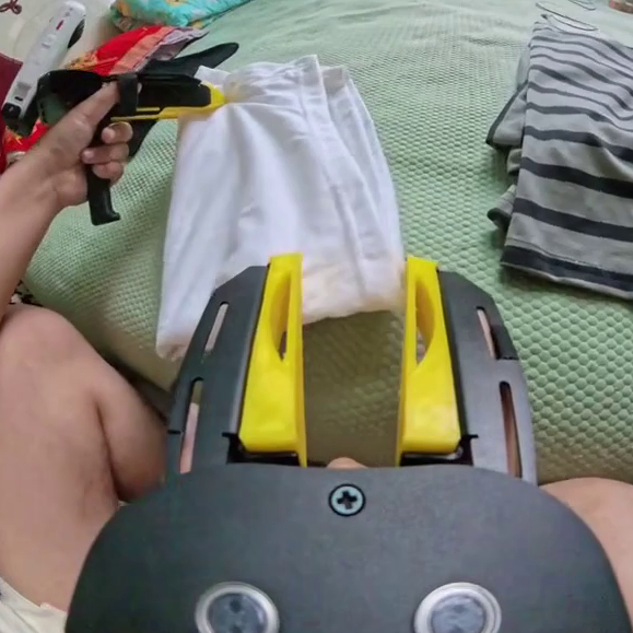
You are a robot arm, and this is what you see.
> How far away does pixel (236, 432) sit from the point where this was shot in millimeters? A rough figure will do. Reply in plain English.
About 67 mm.
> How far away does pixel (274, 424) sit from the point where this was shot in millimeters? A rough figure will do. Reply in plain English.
About 68 mm.
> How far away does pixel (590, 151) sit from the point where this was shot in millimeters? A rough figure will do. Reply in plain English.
About 121 mm.
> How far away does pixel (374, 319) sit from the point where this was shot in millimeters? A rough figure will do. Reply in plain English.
About 168 mm.
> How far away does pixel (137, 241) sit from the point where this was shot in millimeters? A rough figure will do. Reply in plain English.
About 263 mm.
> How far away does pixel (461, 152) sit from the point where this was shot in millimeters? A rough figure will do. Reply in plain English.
About 193 mm.
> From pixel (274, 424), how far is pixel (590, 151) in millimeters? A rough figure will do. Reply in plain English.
Straight line: 223 mm.
